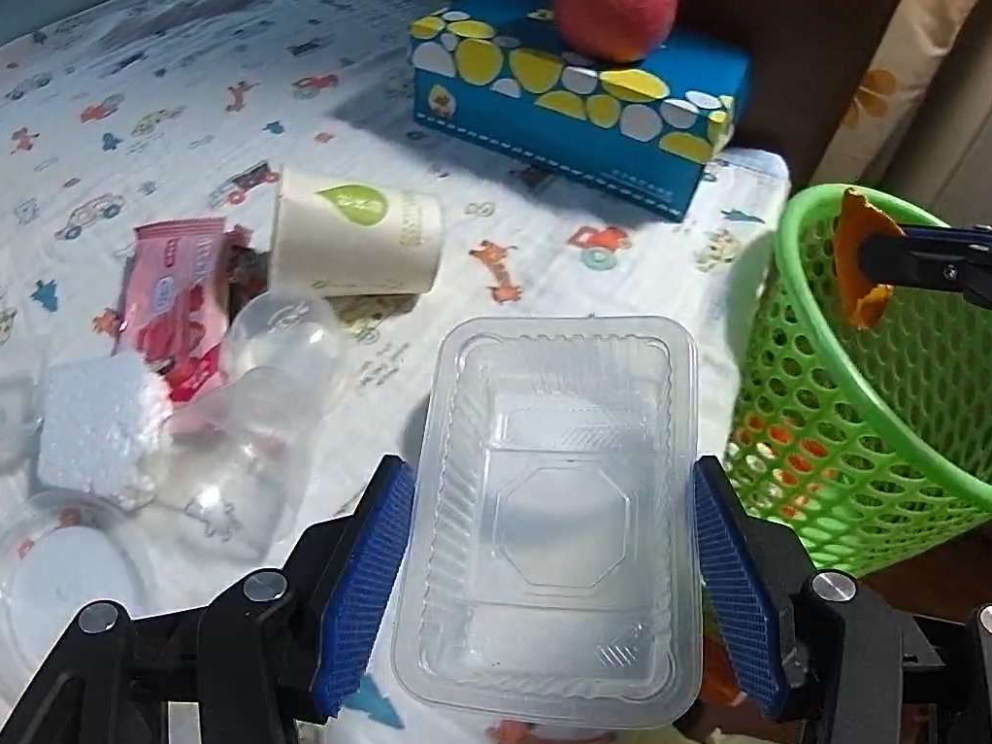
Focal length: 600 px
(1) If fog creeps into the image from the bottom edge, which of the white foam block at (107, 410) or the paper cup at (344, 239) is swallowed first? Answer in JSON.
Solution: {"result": "the white foam block"}
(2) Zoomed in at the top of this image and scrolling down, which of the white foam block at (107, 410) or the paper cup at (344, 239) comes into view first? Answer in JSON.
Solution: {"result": "the paper cup"}
